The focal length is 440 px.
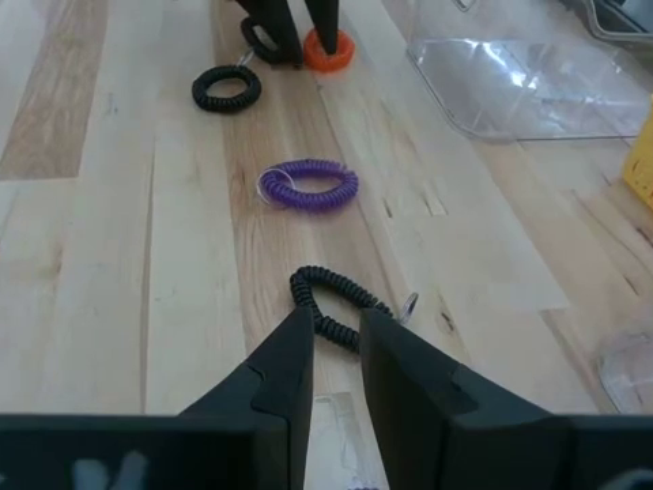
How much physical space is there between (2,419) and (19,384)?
0.578ft

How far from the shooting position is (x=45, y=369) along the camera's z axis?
7.02 inches

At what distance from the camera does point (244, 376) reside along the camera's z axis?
0.226 feet

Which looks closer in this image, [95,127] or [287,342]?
[287,342]

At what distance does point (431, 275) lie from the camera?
24.2 cm

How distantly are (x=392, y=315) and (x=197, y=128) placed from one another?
0.581ft

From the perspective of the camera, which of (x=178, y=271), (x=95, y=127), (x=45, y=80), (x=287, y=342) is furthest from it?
(x=45, y=80)

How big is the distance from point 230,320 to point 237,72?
0.667 ft

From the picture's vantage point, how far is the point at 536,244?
269mm

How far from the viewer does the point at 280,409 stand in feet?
0.196

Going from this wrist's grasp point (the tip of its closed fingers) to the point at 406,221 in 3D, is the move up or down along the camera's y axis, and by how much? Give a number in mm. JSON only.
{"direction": "up", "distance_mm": 34}

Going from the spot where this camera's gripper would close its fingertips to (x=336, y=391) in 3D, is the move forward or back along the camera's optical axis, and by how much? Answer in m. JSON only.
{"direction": "forward", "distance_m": 0.084}

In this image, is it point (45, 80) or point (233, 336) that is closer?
point (233, 336)

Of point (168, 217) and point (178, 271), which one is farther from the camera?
point (168, 217)

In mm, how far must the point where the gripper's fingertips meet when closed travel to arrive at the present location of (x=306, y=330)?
19

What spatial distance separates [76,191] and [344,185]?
0.154m

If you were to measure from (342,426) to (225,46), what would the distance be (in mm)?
311

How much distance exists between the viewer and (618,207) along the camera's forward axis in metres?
0.300

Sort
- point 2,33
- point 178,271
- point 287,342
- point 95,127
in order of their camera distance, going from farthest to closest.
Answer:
point 2,33 > point 95,127 > point 178,271 > point 287,342

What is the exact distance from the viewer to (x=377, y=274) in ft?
0.778

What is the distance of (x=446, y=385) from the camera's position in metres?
0.068

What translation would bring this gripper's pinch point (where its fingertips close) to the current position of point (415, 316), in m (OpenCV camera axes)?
(0.041, 0.016, 0.114)

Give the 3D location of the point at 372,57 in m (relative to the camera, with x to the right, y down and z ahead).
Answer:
(0.038, -0.159, 0.382)

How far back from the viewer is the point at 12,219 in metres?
0.224

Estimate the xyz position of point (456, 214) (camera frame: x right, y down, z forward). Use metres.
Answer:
(0.078, -0.018, 0.275)

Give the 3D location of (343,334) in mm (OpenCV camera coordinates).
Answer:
(7, 41, 205)

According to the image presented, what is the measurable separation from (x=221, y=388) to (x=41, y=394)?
152mm
